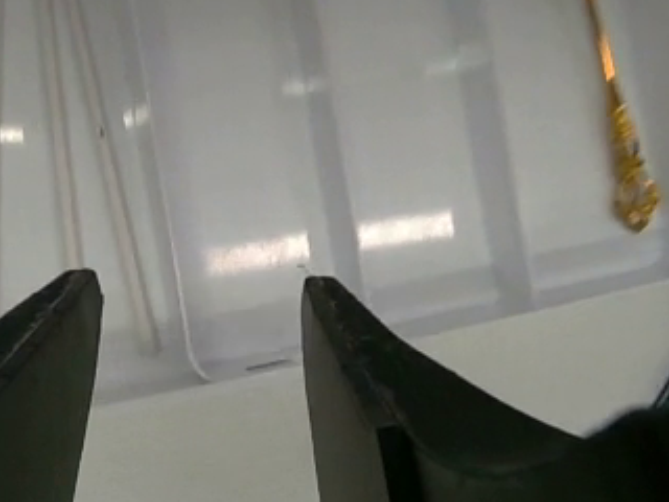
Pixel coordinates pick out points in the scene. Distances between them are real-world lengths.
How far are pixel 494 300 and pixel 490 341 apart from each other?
0.021m

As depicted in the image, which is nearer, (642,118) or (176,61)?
(176,61)

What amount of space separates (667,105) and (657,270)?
8.5cm

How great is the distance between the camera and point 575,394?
42.9 centimetres

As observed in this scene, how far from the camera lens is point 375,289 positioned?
38.6 cm

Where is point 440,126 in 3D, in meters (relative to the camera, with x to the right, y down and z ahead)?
(0.049, -0.060, 0.396)

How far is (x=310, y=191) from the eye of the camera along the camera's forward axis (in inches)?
14.71

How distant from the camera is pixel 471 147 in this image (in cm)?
40.2

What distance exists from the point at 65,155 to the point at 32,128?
1.8cm

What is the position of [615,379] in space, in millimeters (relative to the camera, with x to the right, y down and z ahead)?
(140, 64, 437)

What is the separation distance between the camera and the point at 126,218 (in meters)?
0.344

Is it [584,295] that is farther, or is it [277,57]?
[584,295]

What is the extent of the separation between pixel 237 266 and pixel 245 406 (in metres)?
0.063

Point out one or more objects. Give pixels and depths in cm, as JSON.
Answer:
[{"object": "tray", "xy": [199, 59], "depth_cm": 35.4}]

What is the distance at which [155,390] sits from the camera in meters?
0.354

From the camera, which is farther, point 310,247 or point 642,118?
point 642,118

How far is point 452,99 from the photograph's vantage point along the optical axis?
39.8 cm

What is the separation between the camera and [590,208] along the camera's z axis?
1.396 feet
